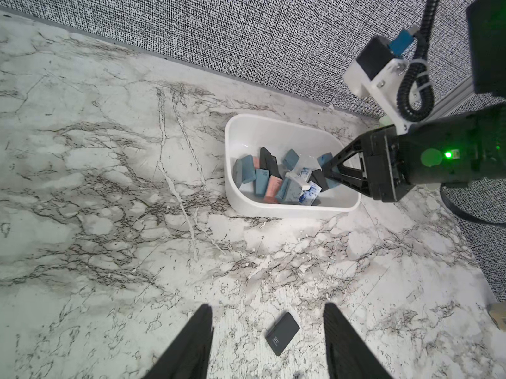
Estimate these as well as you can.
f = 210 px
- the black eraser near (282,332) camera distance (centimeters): 28.0
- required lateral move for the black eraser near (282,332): right
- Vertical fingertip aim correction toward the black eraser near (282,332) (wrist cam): down
